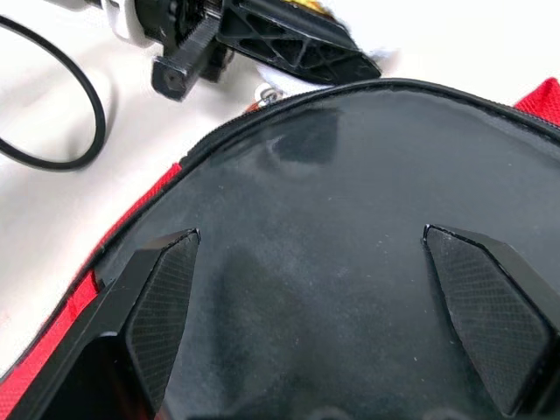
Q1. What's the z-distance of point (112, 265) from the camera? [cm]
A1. 12 centimetres.

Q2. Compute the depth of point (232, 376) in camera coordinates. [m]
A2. 0.10 metres.

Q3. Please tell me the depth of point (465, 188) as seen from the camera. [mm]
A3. 114 millimetres.

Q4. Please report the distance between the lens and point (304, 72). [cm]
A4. 15 centimetres.

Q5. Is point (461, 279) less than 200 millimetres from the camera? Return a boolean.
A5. True

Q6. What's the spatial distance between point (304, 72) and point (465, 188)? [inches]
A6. 3 inches.

